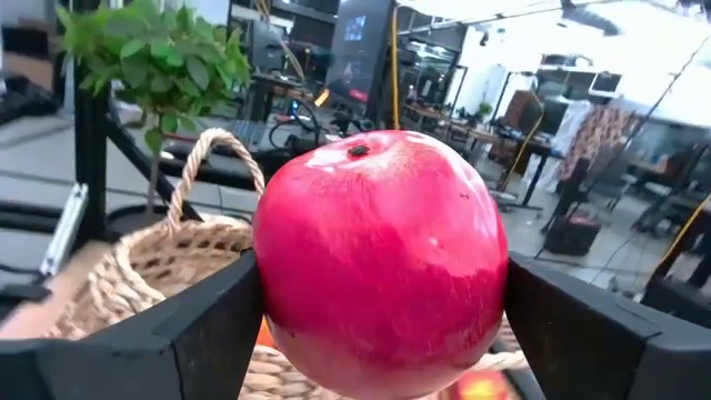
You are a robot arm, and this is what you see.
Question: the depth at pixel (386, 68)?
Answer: approx. 97.1 centimetres

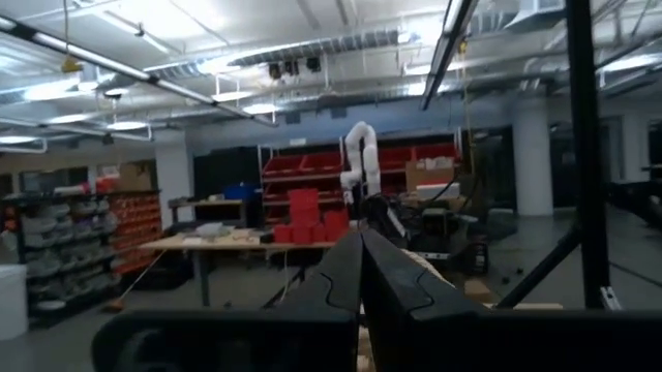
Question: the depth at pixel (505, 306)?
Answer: approx. 76.5 centimetres

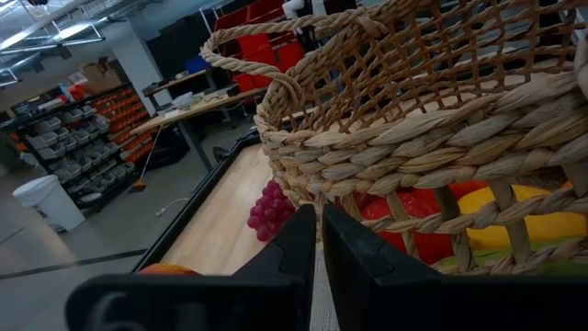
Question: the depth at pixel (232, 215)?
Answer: approx. 50.6 centimetres

